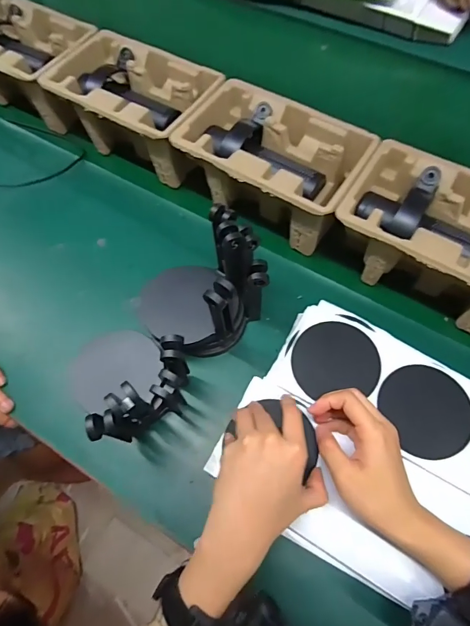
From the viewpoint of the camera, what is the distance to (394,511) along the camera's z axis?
0.32 meters

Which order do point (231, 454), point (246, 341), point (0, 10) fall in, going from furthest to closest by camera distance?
point (0, 10), point (246, 341), point (231, 454)

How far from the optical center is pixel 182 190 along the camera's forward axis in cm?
59.7

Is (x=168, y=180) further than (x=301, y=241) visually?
Yes

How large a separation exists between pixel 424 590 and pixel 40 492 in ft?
3.36

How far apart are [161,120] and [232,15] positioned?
1.827 feet

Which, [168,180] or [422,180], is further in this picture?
[168,180]

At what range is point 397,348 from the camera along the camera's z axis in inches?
17.34

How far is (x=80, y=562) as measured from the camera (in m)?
1.00

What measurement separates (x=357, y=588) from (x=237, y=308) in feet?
1.01

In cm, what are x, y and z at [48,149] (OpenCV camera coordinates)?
(-29.5, -25.9, 61.9)

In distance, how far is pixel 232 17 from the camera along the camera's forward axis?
894mm

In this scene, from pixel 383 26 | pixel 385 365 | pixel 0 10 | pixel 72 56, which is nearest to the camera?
pixel 385 365

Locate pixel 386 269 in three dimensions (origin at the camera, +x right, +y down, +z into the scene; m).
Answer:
(0.182, -0.052, 0.470)

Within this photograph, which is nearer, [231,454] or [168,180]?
[231,454]

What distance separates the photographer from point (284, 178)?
0.45 metres

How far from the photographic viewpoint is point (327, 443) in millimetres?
359

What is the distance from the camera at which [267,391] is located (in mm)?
428

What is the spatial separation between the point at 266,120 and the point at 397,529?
0.47 m

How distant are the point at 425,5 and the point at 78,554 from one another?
4.658ft

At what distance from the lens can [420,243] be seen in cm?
41.0

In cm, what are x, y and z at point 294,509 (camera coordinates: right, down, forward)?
(5.0, 16.4, 32.6)

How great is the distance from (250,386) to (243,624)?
20.9 centimetres
